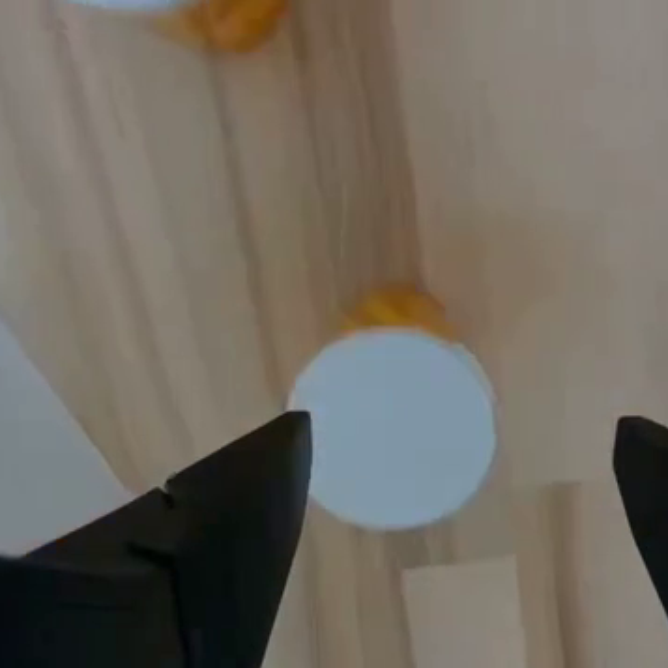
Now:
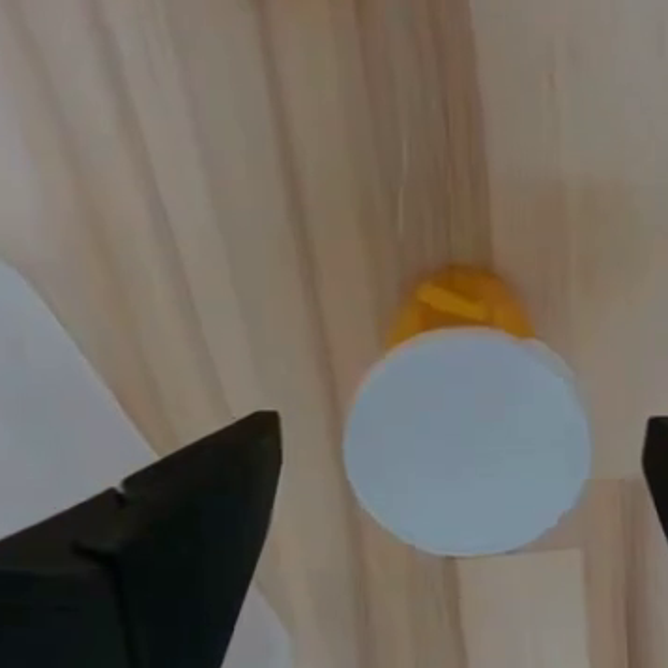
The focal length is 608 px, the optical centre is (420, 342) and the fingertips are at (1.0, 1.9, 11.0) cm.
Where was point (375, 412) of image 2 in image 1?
[318, 409]
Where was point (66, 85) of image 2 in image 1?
[41, 140]
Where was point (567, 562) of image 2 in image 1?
[502, 571]
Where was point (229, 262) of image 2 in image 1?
[186, 292]
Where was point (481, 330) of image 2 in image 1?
[410, 330]
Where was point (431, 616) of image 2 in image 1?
[379, 626]
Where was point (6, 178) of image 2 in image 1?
out of view
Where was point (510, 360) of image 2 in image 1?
[435, 364]
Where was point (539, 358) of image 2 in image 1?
[461, 360]
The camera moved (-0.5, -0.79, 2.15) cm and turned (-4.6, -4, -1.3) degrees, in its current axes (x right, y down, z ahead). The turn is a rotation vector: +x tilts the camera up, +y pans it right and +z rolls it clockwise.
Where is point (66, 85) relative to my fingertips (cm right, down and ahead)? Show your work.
Same point in image 1: (41, 140)
Lens distortion: small
Corrected for the turn = (41, 140) rotated by (4.6, 4, 1.3) degrees = (92, 85)
Disparity in x = 92 - 66 = 26 px
Pixels from centre = 92 - 420 = -328 px
Depth = (focal length × move right - pixels from centre × move ahead) / disparity = (608 × (-0.5) - (-328) × 2.15) / 26 = (-304 - (-705.2)) / 26 = 401.2 / 26 = 15.4 cm
Right of the camera ≈ -9.1 cm
Down from the camera ≈ -6.6 cm
From the fingertips = (right, down, depth) - fingertips = (-9.1, -6.6, 15.4) - (1.0, 1.9, 11.0) = (-10.1, -8.5, 4.4) cm
If I closed now, would that point be between the fingertips? no
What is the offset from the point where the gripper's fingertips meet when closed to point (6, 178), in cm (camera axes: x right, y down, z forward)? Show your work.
Same point in image 1: out of view, so can't triangulate
Depth by eye ≈ 15.8 cm
Right of the camera = (x - centre x) × depth / focal length = (6 - 420) × 15.8 / 608 = -10.8 cm
Down from the camera = (y - centre y) × depth / focal length = (178 - 342) × 15.8 / 608 = -4.3 cm
From the fingertips = (right, down, depth) - fingertips = (-10.8, -4.3, 15.8) - (1.0, 1.9, 11.0) = (-11.8, -6.2, 4.8) cm
If I closed now, would that point be between the fingertips? no
